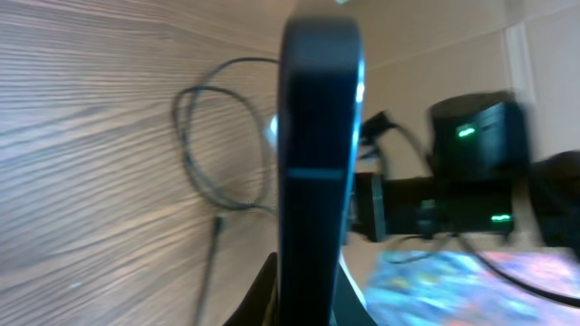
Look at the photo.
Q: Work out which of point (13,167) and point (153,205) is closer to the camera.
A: Point (13,167)
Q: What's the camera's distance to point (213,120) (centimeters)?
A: 42.5 cm
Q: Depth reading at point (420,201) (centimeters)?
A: 27.3 cm
